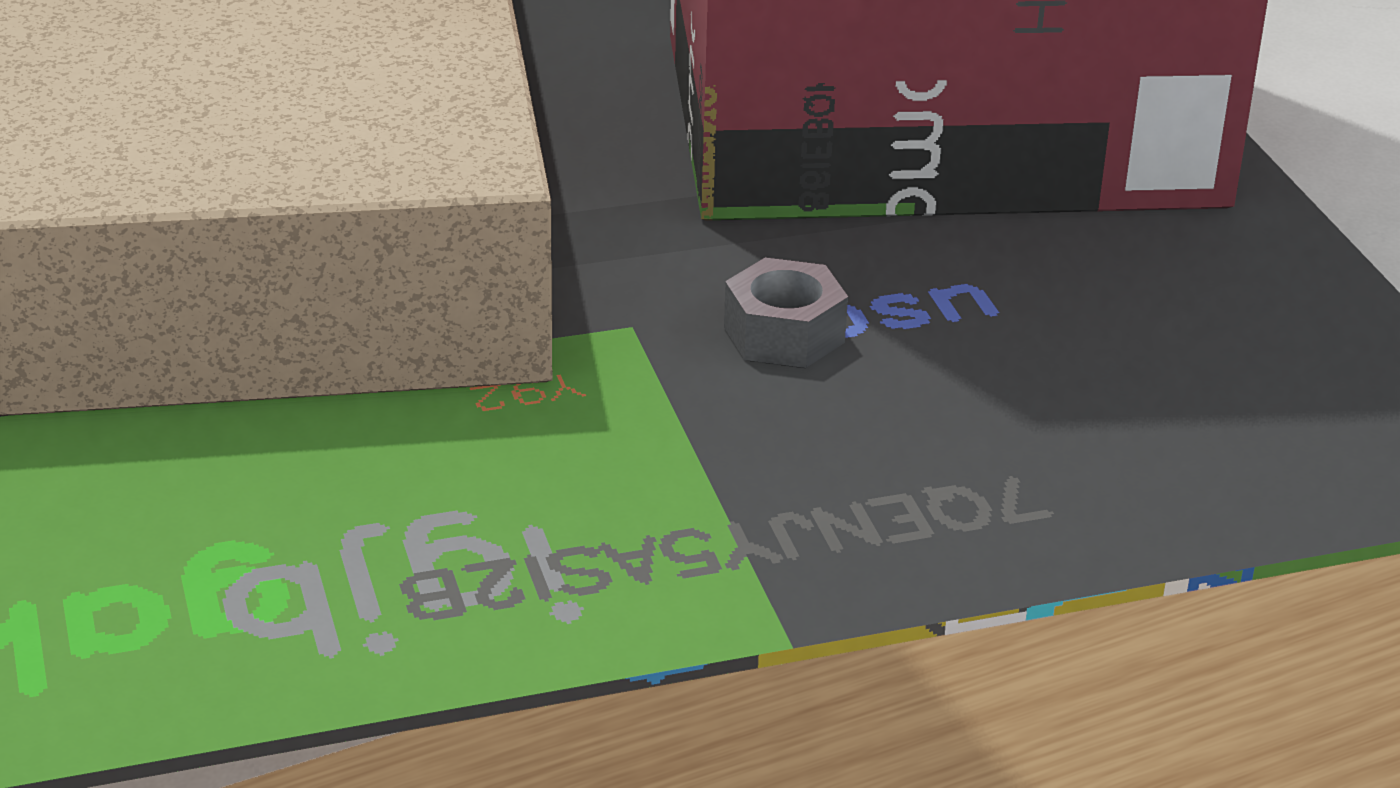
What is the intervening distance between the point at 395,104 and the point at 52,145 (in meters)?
0.049

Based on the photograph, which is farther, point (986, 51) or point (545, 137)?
point (545, 137)

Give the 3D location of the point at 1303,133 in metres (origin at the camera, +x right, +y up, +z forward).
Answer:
(0.105, 0.045, 0.451)

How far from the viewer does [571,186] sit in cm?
42.6

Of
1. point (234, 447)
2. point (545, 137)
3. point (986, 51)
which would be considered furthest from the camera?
point (545, 137)

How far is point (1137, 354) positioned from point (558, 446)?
90 mm

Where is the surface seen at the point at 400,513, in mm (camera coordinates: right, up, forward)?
(-41, -16, 352)

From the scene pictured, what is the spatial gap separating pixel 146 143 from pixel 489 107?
0.050m

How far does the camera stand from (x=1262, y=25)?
0.405m

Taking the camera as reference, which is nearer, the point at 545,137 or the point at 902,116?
the point at 902,116

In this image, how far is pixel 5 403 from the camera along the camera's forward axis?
366mm

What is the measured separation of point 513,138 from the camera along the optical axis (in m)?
0.373

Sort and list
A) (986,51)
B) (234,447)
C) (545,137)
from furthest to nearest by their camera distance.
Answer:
(545,137) → (986,51) → (234,447)

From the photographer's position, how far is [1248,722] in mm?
1743

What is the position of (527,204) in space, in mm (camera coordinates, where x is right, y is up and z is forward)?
(-24, 26, 360)

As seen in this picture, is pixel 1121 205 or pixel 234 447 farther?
pixel 1121 205

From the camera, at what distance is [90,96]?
380 millimetres

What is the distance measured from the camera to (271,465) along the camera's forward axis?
0.360 meters

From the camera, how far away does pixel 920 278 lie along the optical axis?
40.5 centimetres

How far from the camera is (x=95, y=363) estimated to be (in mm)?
365

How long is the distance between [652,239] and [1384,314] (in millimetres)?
115

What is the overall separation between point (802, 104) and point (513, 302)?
2.56 inches

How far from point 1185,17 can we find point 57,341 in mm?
178
